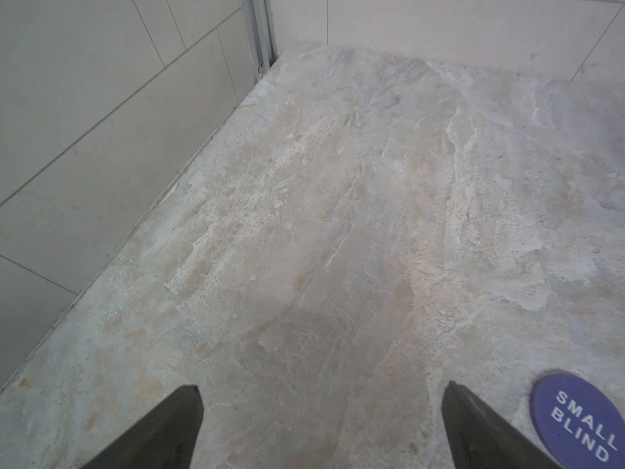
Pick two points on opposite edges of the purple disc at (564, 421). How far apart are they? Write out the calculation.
Physical size: about 4.9 cm
Edge pixels: (532, 421), (624, 421)
Size in the image = 624 - 532 = 92 px
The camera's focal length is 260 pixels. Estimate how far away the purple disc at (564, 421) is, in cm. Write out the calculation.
Distance from the camera = focal length * physical size / size in the image = 260 * 4.9 / 92 = 13.8 cm
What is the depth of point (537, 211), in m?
0.214
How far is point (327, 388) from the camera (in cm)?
15.6
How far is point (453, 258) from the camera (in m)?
0.196
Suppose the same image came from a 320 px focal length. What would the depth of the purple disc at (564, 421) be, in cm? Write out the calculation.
Distance from the camera = focal length * physical size / size in the image = 320 * 4.9 / 92 = 17.0 cm
